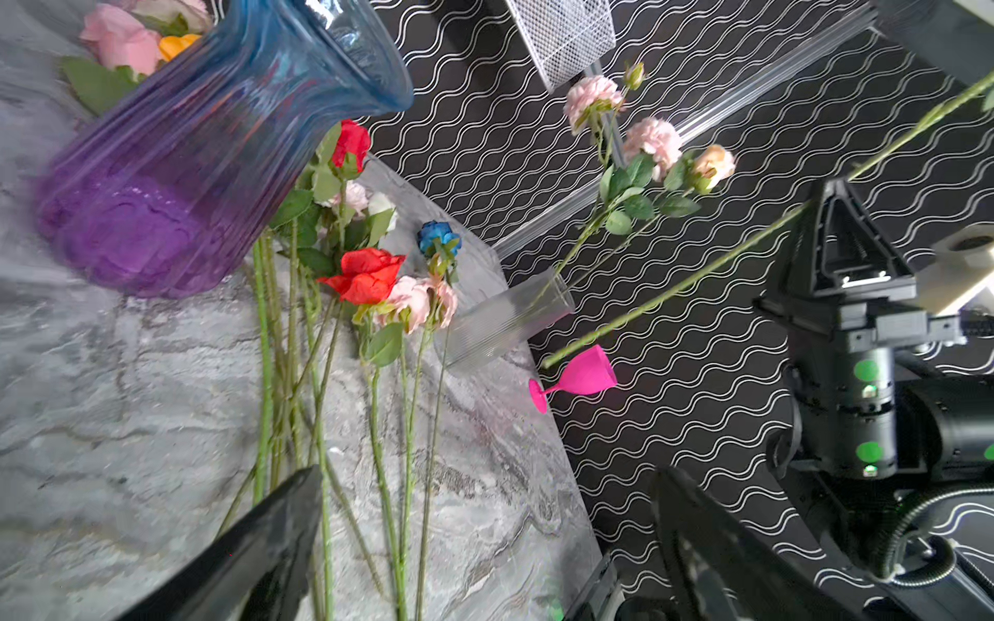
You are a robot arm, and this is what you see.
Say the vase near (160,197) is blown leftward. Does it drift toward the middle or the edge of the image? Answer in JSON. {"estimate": "the edge"}
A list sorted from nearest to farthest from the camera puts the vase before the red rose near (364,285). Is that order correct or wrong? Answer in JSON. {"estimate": "correct"}
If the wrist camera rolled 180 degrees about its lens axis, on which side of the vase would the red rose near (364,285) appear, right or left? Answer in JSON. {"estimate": "left"}
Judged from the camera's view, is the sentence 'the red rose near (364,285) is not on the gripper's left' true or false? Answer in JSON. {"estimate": "false"}
